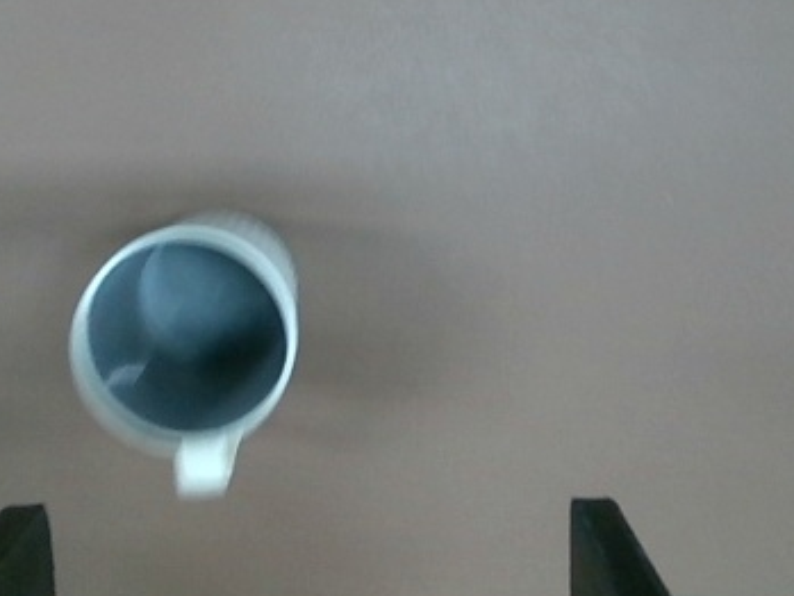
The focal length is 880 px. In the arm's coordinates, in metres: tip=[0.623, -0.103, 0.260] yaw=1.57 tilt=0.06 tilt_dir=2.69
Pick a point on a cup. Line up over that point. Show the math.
Cup: at (185, 328)
Going straight down, the gripper lands at: (327, 290)
Error right in the image ~ -0.067 m
Error up in the image ~ -0.017 m
Image right, in the arm's axes = (cos(yaw), sin(yaw)) = (cos(1.57), sin(1.57)) = (0.001, 1.000)
Image up, in the arm's axes = (-sin(yaw), cos(yaw)) = (-1.000, 0.001)
Move = error right * image right + error up * image up = -0.067 * (0.001, 1.000) + (-0.017) * (-1.000, 0.001) = (0.017, -0.067) m
New position = tip + move = (0.623, -0.103) + (0.017, -0.067) = (0.640, -0.170) m
Distance to move = sqrt(0.017**2 + (-0.067)**2) = 0.069 m
Lined up before the move (within 0.02 m)? 0.069 >= 0.02, so no
